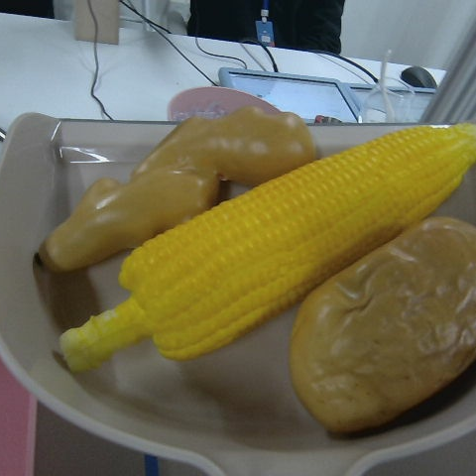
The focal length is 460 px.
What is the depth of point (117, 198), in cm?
20.3
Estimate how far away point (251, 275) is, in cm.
16.4
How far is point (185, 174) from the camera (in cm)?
20.4
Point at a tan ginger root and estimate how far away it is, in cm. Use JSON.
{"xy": [177, 188], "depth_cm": 19.8}
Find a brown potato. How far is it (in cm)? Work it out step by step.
Position in the image: (404, 317)
Endpoints: (359, 260), (441, 386)
Span in the image = sqrt((441 - 359)^2 + (386 - 260)^2) = 150 px
Real span: about 5.1 cm
Distance = focal length * real span / span in the image = 460 * 5.1 / 150 = 15.6 cm
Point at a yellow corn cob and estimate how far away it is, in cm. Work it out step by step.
Position in the image: (295, 257)
Endpoints: (248, 191), (301, 296)
Span in the image = sqrt((301 - 248)^2 + (296 - 191)^2) = 118 px
Real span: about 4.5 cm
Distance = focal length * real span / span in the image = 460 * 4.5 / 118 = 17.5 cm
